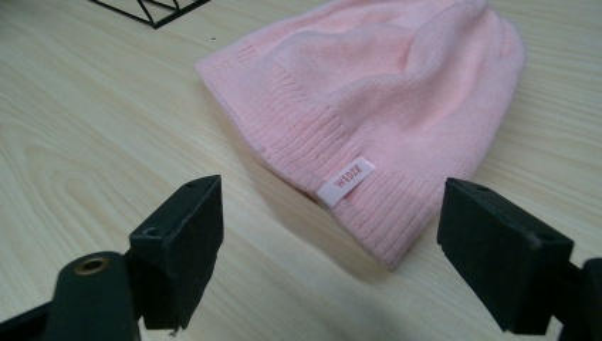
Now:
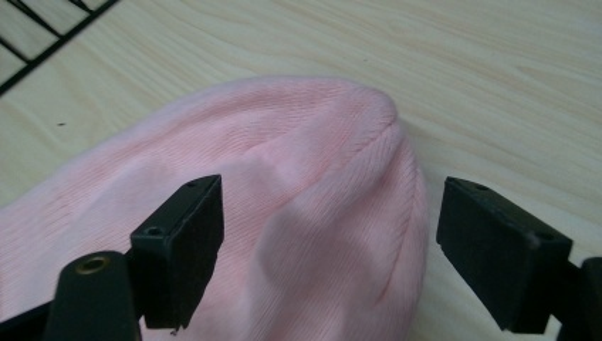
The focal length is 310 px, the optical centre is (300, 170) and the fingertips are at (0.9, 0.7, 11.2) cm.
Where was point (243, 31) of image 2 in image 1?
out of view
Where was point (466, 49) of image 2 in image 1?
out of view
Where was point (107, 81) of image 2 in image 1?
[244, 19]
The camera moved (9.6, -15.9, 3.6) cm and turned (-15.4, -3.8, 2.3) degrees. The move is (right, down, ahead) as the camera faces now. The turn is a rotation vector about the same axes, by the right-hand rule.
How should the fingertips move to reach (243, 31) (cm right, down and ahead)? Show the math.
Same point in image 1: out of view, so can't triangulate
Depth by eye ≈ 22.1 cm
Right of the camera = (x − centre x) × depth ÷ focal length = (243 − 300) × 22.1 ÷ 310 = -4.1 cm
Down from the camera = (y − centre y) × depth ÷ focal length = (31 − 170) × 22.1 ÷ 310 = -9.9 cm
Offset = (right, down, depth) − fingertips = (-4.1, -9.9, 22.1) − (0.9, 0.7, 11.2) = (-5.0, -10.6, 10.9) cm
Is that point where the fingertips would close? no
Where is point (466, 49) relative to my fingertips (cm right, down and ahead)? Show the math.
Same point in image 1: out of view, so can't triangulate
Depth by eye ≈ 18.8 cm
Right of the camera = (x − centre x) × depth ÷ focal length = (466 − 300) × 18.8 ÷ 310 = 10.1 cm
Down from the camera = (y − centre y) × depth ÷ focal length = (49 − 170) × 18.8 ÷ 310 = -7.3 cm
Offset = (right, down, depth) − fingertips = (10.1, -7.3, 18.8) − (0.9, 0.7, 11.2) = (9.2, -8.0, 7.6) cm
Is that point where the fingertips would close? no
